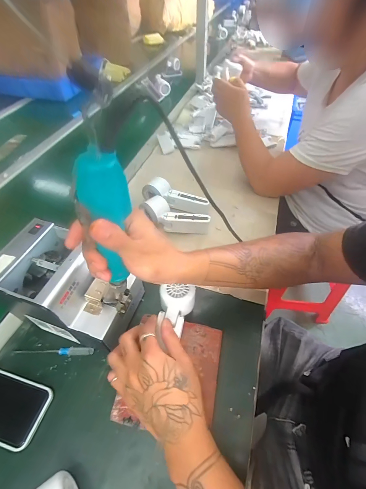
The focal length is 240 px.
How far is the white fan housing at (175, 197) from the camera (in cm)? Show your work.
Edge pixels: (143, 187), (209, 207)
Real size ≈ 17.1 cm
Apparent size = √((209 - 143)² + (207 - 187)²) = 69 px
Distance from the camera = focal length · real size / apparent size = 240 · 17.1 / 69 = 59.5 cm
